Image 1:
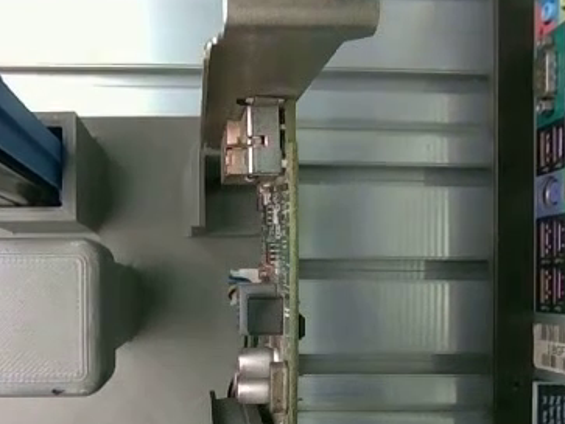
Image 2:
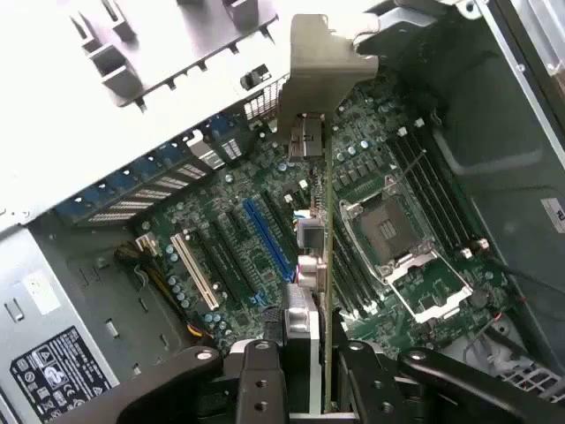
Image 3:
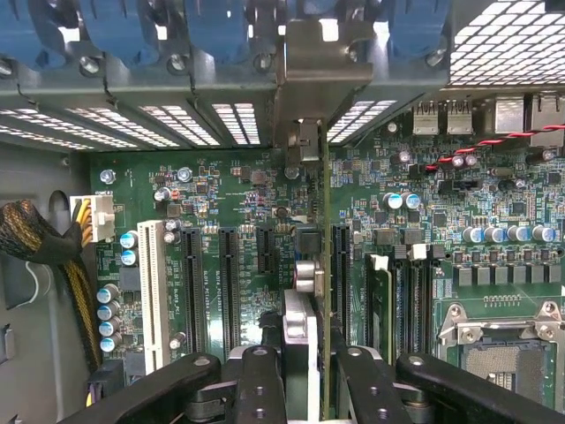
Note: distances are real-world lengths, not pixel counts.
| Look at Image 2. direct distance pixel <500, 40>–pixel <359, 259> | 8.9 inches |
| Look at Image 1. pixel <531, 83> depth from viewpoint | 10.2 inches |
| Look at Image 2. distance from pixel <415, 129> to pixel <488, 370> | 11.1 inches |
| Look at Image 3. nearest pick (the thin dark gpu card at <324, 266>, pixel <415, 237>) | the thin dark gpu card at <324, 266> |
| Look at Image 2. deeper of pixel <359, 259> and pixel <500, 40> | pixel <359, 259> |
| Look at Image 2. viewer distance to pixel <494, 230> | 14.1 inches |
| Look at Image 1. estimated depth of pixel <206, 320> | 9.7 inches |
